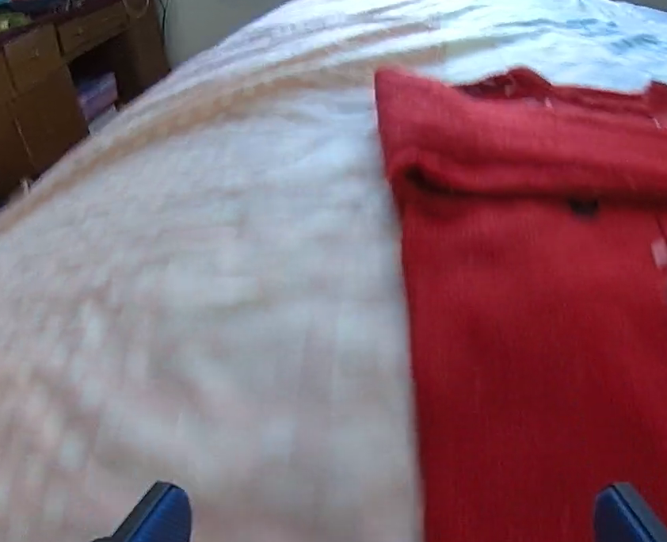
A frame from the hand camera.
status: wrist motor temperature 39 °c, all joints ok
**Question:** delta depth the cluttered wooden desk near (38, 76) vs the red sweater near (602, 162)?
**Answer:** Around 1098 millimeters

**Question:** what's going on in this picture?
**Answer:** a red knitted garment is laid out partly folded on a bed with a pale cover, with two blue gripper tips at the bottom and a wooden desk in the background.

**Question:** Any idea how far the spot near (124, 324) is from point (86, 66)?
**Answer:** Around 2144 millimeters

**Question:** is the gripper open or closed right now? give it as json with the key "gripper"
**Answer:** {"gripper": "open"}

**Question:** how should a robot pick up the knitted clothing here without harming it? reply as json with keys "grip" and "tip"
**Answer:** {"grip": "gentle pinch on a folded edge", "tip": "lift slowly and avoid pulling on the knit so it doesn't stretch or snag"}

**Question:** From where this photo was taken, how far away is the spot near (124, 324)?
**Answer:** Around 212 millimeters

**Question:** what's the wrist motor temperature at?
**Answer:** 39 °c

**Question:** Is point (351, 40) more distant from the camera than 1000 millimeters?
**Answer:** No

